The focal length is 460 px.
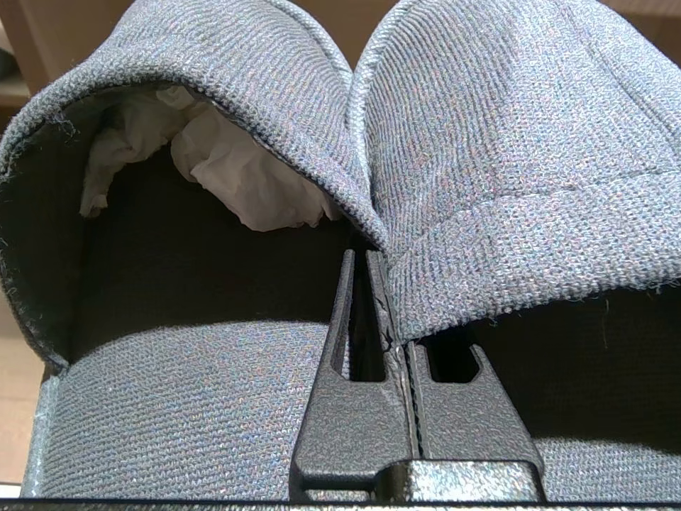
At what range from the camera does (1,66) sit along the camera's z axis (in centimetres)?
70.5

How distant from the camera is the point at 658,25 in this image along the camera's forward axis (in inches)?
23.29

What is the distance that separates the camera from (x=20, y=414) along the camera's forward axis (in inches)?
30.05

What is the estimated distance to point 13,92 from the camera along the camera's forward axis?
0.690 meters

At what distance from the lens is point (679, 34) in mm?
599
